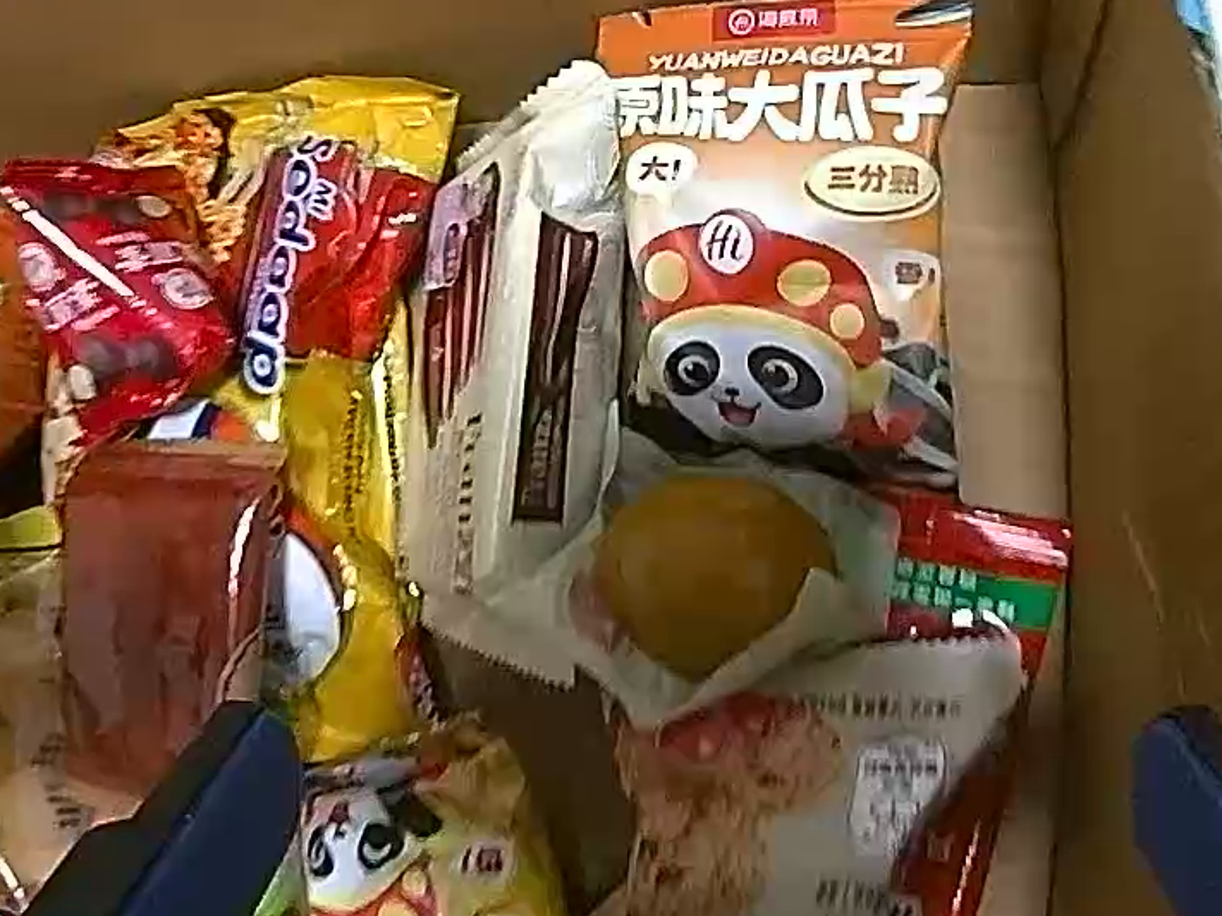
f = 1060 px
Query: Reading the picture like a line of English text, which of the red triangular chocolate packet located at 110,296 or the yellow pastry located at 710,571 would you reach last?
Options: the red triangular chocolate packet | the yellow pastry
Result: the yellow pastry
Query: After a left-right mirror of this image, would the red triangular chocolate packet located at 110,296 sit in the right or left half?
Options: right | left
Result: right
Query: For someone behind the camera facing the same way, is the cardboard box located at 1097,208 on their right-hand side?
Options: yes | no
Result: yes
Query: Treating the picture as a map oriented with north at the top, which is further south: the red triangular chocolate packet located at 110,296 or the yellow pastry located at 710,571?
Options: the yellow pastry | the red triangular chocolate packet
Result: the yellow pastry
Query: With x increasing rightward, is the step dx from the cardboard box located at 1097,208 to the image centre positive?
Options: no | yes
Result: no
